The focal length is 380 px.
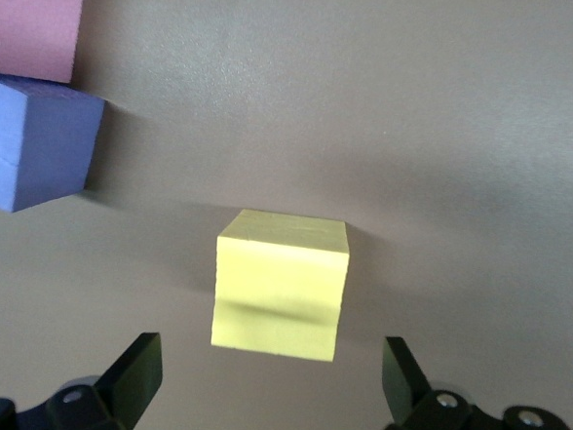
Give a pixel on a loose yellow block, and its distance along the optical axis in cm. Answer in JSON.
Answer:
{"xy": [281, 285], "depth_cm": 18.5}

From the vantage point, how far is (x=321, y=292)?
183 mm

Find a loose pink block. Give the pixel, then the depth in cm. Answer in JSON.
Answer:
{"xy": [30, 23], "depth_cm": 19.2}

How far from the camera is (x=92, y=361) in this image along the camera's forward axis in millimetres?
281

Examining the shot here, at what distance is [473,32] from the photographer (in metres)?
0.201

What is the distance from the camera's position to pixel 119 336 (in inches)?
10.74

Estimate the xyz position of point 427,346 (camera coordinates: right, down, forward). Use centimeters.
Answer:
(9.4, 8.8, 24.8)

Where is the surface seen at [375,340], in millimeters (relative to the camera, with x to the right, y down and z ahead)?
(60, 84, 252)

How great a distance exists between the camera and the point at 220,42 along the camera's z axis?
217mm

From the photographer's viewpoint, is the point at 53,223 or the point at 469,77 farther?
the point at 53,223

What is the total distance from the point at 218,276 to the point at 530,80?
19.9 centimetres

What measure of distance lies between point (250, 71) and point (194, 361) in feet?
0.656

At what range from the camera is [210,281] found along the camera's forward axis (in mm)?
254

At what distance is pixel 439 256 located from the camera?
23.3 cm

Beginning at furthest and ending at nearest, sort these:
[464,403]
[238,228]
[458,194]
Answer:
1. [458,194]
2. [238,228]
3. [464,403]

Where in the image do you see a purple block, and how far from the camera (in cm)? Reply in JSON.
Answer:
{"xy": [34, 139], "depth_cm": 19.0}

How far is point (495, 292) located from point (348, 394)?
0.121 m

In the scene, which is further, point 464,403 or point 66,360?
point 66,360

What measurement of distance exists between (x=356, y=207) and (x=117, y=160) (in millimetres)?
153

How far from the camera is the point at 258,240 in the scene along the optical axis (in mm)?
184
